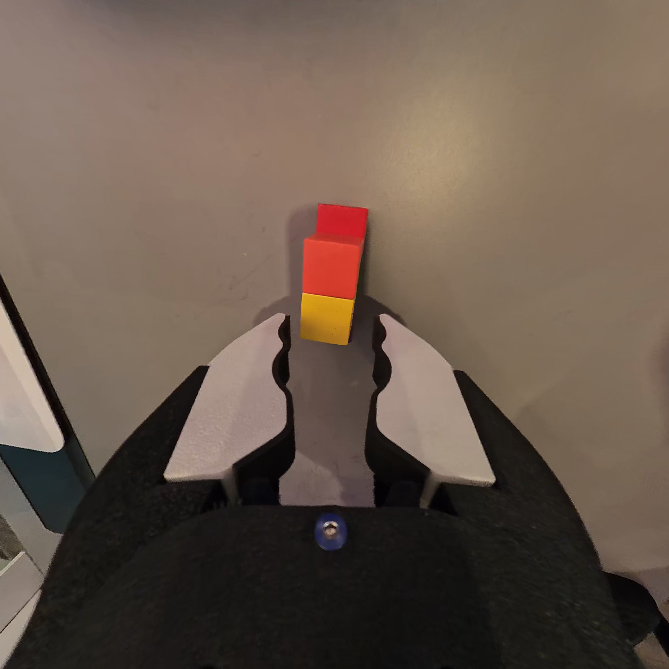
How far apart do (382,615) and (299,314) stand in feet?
0.546

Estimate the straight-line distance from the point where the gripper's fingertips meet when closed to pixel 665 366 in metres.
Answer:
0.209

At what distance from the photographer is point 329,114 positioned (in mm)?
146

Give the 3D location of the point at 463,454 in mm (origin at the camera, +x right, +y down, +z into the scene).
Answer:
(31, 29, 67)

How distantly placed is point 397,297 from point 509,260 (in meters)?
0.066

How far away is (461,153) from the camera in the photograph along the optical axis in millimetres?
144

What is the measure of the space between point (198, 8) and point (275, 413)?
0.194 meters

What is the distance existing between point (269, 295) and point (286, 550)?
162 mm

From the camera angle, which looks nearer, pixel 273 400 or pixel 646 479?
pixel 273 400

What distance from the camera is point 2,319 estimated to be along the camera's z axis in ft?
0.745

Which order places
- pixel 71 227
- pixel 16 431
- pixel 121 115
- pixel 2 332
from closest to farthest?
pixel 121 115 < pixel 71 227 < pixel 2 332 < pixel 16 431

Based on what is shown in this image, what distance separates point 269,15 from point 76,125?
0.420ft

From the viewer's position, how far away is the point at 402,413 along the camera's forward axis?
7.7 centimetres

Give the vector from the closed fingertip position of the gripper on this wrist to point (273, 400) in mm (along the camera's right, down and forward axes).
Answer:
(-17, 27, -64)

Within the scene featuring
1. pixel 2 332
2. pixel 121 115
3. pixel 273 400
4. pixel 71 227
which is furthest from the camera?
pixel 2 332

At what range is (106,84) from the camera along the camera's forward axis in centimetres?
15.3

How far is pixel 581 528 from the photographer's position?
0.054 meters

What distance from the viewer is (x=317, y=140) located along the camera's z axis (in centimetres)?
15.1

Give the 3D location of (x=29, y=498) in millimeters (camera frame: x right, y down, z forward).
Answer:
(-377, 203, 347)

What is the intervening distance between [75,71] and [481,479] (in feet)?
0.862

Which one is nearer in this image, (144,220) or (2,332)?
(144,220)

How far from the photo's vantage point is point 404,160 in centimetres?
14.9

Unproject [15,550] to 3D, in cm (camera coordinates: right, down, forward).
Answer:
(-246.6, 167.0, 216.8)

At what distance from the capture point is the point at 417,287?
0.576 ft

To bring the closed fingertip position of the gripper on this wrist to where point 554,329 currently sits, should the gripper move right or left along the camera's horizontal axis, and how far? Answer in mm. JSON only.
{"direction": "right", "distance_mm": 137}

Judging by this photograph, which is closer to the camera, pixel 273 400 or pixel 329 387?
pixel 273 400

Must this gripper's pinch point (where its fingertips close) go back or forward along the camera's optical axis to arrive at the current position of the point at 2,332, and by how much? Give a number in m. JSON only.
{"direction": "forward", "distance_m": 0.089}
